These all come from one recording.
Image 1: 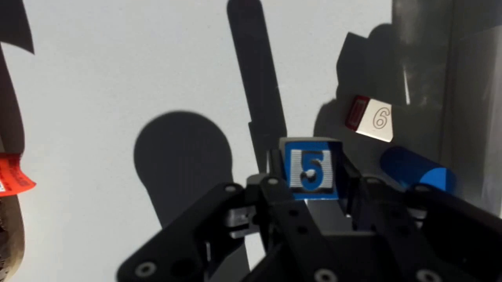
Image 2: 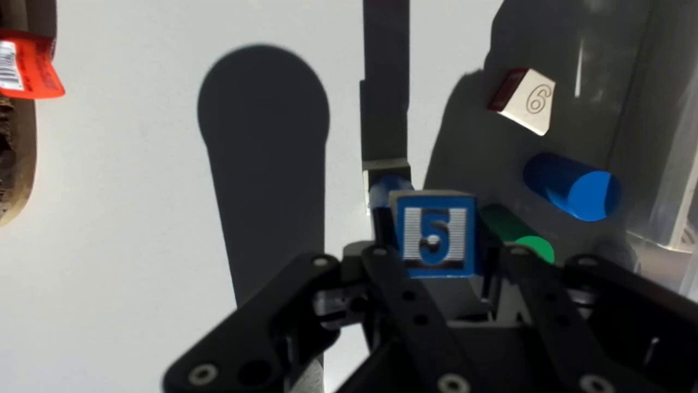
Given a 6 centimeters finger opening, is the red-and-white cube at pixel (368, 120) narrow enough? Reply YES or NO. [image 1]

YES

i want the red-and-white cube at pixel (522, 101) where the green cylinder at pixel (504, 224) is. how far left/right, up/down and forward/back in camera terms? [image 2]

left: 0.4 centimeters, then down: 7.3 centimeters, then forward: 1.5 centimeters

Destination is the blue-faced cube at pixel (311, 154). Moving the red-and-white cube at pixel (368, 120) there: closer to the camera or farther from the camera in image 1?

closer

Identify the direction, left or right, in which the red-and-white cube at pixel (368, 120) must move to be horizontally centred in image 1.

left

